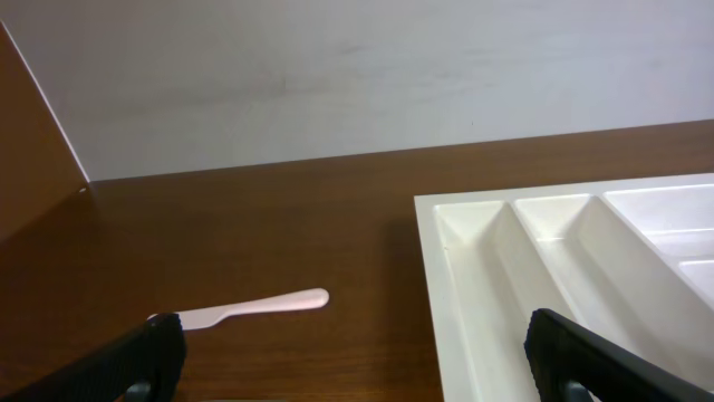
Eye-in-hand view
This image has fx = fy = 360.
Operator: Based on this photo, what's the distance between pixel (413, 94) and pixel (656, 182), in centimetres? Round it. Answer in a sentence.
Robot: The real-world distance between pixel (413, 94) and pixel (656, 182) is approximately 33 cm.
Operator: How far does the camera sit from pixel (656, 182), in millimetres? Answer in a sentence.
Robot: The estimated depth of pixel (656, 182) from the camera is 349 mm.
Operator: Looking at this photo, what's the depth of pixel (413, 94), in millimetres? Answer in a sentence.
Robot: Measured from the camera, pixel (413, 94) is 560 mm away.
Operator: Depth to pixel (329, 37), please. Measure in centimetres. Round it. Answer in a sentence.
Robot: Pixel (329, 37) lies at roughly 52 cm from the camera.
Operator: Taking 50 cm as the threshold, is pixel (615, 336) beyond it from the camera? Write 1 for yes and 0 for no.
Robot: 0
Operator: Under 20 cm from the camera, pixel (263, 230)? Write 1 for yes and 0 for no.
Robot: 0
